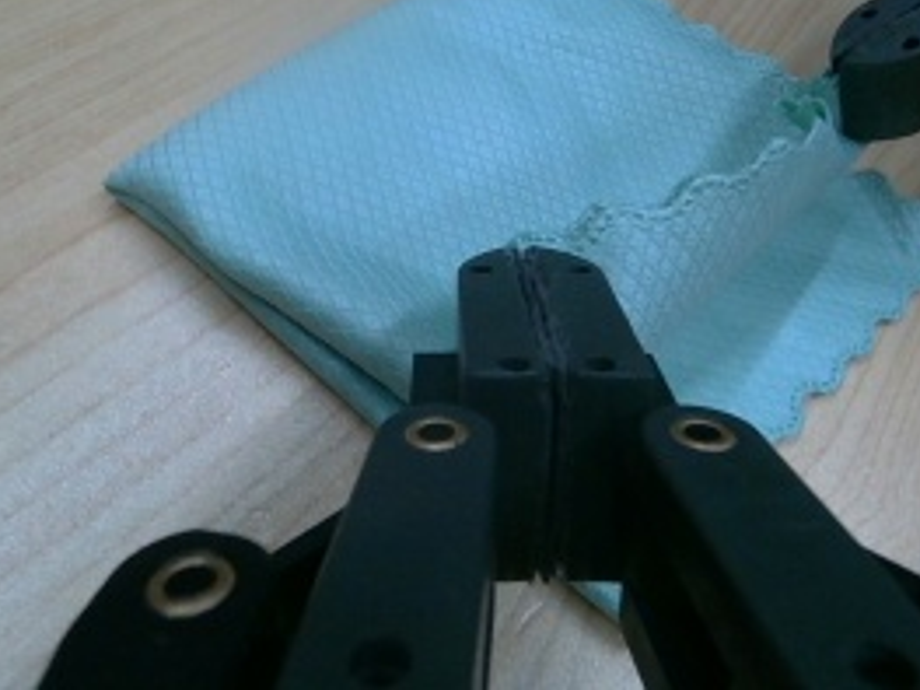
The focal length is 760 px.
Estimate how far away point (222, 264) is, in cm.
12.2
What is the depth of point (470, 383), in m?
0.078
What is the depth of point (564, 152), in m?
0.160
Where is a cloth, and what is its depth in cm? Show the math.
Position in the image: (477, 113)
Edges: (348, 28), (799, 427)
Apparent size = √((799 − 348)² + (427 − 28)²) = 602 px
Actual size ≈ 12.1 cm
Distance from the camera = focal length × actual size ÷ apparent size = 760 × 12.1 ÷ 602 = 15.3 cm
